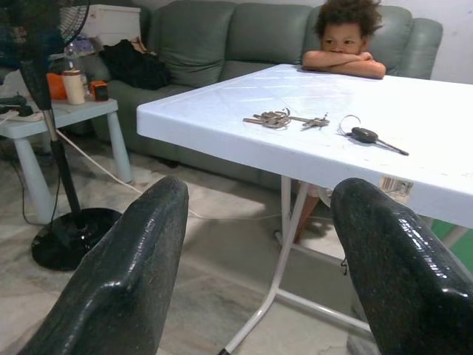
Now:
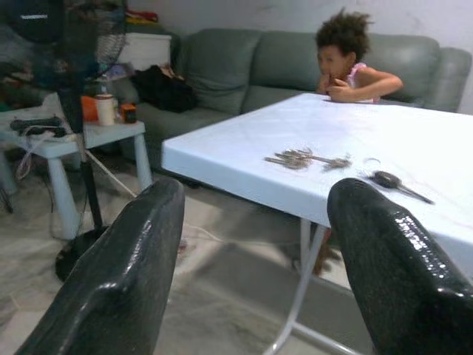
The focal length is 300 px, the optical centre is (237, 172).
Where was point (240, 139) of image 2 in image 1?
[217, 103]
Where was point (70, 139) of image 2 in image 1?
[37, 118]
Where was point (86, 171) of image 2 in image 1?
[57, 151]
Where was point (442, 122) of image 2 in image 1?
[415, 87]
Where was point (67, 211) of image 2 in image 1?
[40, 194]
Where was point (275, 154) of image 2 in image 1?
[253, 115]
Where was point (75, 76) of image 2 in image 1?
[37, 47]
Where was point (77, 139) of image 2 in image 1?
[45, 117]
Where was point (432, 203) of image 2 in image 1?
[408, 154]
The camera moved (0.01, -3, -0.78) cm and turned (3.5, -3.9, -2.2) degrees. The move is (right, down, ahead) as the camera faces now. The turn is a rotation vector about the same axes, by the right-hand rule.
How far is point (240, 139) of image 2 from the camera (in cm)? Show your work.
Match in image 1: (217, 103)
Lens distortion: small
With the camera's turn undone = (217, 103) rotated by (-3.5, 3.9, 2.2) degrees = (240, 122)
Parallax in y = 122 - 139 = -17 px
Pixels from centre = 122 - 172 = -50 px
Depth = (focal length * move down - pixels from centre * move ahead) / parallax = (300 * (-3) - (-50) * (-0.78)) / (-17) = (-900 - 39) / (-17) = -939 / (-17) = 55.2 cm
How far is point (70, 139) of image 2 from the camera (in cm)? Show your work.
Match in image 1: (37, 118)
Lens distortion: small
With the camera's turn undone = (37, 118) rotated by (-3.5, 3.9, 2.2) degrees = (69, 132)
Parallax in y = 132 - 139 = -7 px, too small to triangulate
Estimated depth ~ 123.8 cm
